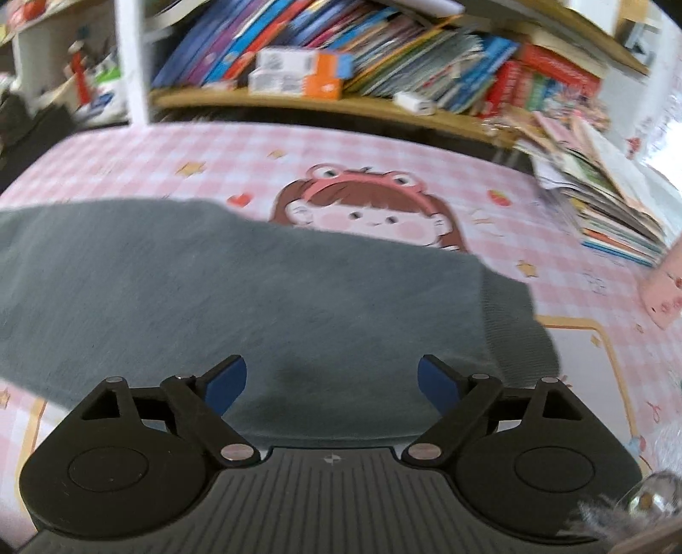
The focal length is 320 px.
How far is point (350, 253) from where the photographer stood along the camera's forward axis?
0.225 m

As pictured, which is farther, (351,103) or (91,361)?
(351,103)

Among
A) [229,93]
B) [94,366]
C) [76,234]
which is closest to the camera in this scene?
[94,366]

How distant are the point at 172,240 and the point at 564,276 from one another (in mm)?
391

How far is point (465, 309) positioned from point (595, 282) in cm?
26.1

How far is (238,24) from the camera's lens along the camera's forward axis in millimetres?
380

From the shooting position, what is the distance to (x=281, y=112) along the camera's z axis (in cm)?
48.0

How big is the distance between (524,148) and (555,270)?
230 mm

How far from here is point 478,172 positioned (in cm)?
42.2

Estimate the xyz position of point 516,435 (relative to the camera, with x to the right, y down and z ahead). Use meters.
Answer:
(0.040, 0.033, 0.055)

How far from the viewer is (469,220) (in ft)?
1.081

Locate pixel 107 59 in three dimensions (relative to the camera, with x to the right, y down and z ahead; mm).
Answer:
(-496, -499, 434)

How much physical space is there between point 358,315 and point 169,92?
548 millimetres

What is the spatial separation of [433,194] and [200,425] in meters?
0.357

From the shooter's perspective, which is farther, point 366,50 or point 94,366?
point 366,50

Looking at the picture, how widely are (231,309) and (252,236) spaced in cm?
6.0

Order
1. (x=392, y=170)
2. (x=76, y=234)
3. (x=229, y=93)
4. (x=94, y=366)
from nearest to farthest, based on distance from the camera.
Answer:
(x=94, y=366) → (x=76, y=234) → (x=392, y=170) → (x=229, y=93)

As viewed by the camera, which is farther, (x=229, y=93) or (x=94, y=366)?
(x=229, y=93)

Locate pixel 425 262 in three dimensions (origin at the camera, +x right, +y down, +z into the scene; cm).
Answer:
(6.6, -1.6, 21.9)

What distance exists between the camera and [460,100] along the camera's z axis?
47.2 cm

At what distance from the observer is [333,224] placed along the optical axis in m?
0.294

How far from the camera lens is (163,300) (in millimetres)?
190

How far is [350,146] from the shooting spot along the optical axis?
0.414 m
